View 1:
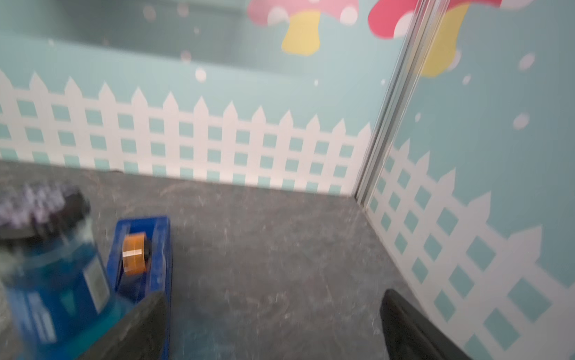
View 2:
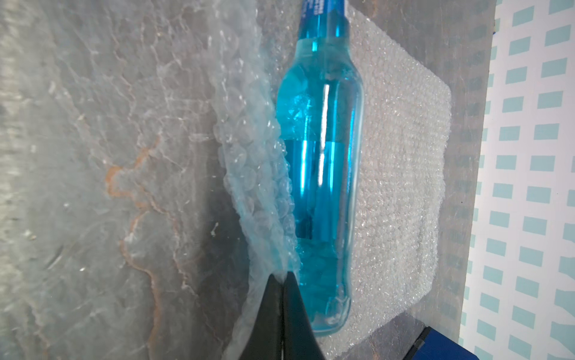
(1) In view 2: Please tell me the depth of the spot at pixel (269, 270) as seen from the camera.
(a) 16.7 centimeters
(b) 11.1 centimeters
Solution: (b) 11.1 centimeters
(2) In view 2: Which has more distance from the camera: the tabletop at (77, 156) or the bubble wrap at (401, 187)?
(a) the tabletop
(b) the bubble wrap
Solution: (b) the bubble wrap
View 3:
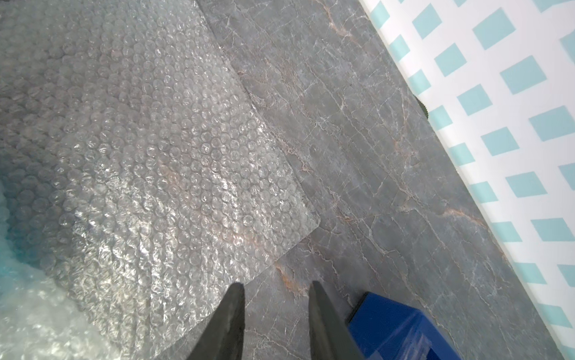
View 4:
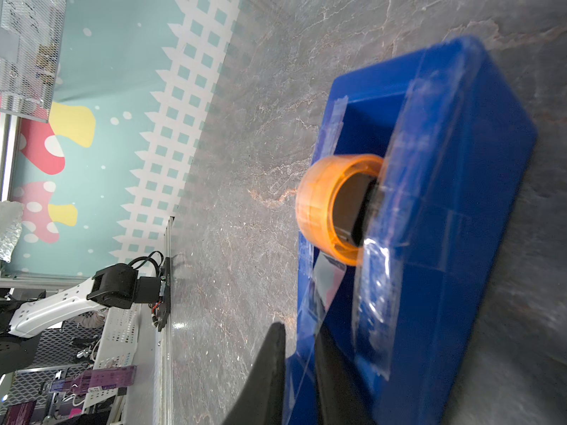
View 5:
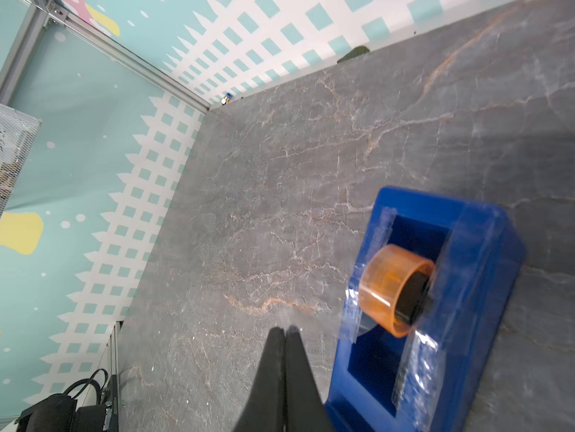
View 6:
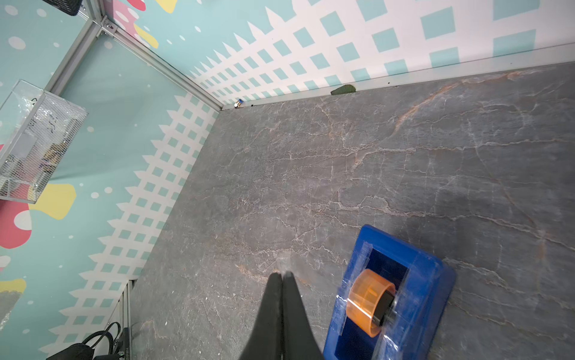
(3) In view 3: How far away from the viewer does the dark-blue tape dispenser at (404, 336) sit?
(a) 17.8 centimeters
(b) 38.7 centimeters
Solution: (a) 17.8 centimeters
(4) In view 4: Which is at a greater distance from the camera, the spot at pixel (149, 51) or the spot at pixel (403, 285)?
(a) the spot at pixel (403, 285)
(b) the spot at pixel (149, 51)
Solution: (b) the spot at pixel (149, 51)
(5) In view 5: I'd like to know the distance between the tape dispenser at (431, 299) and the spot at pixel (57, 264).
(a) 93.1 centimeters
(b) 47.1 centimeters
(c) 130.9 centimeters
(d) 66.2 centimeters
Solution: (a) 93.1 centimeters
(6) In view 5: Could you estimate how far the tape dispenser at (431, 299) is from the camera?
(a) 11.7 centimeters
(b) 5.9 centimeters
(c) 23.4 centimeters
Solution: (a) 11.7 centimeters
